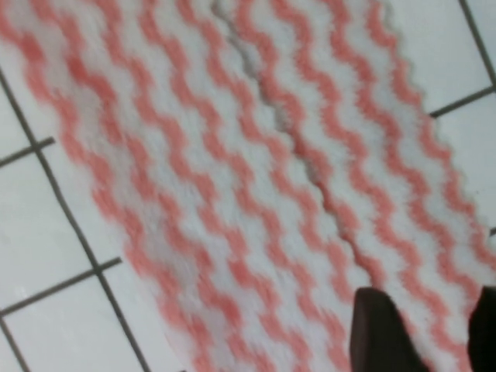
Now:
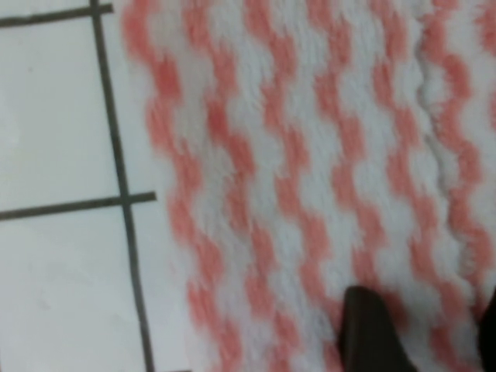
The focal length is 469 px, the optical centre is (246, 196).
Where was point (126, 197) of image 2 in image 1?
[35, 146]
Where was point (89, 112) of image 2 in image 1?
out of view
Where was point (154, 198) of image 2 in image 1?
[55, 142]
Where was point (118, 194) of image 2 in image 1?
[28, 147]
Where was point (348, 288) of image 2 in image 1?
on the gripper
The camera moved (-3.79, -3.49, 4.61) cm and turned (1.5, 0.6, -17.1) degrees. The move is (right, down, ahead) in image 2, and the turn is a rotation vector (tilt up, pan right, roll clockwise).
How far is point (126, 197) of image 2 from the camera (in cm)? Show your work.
Match in image 1: (35, 146)
Lens distortion: small
With the camera's turn undone = (35, 146) rotated by (-1.5, -0.6, 17.1) degrees = (52, 97)
Disparity in y = 97 - 197 = -100 px
Pixels from centre = 97 - 196 = -99 px
Depth = (focal length × move down - pixels from centre × move ahead) / disparity = (469 × (-3.49) - (-99) × 4.61) / (-100) = (-1636.81 - (-456.39)) / (-100) = -1180.42 / (-100) = 11.8 cm
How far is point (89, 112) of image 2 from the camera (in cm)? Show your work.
Match in image 1: out of view, so can't triangulate
Depth ≈ 12.0 cm
